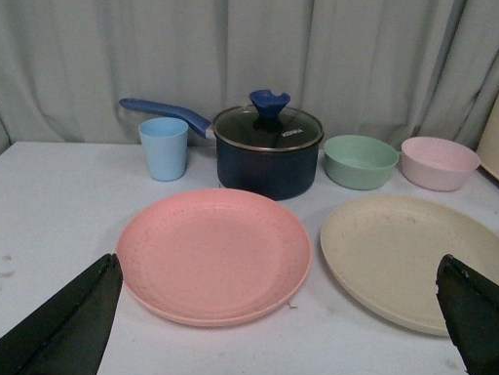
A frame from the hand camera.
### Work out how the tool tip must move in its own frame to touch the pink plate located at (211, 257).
left by 1.5 inches, down by 9.8 inches and forward by 10.9 inches

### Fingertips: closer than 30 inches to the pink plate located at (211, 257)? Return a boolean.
true

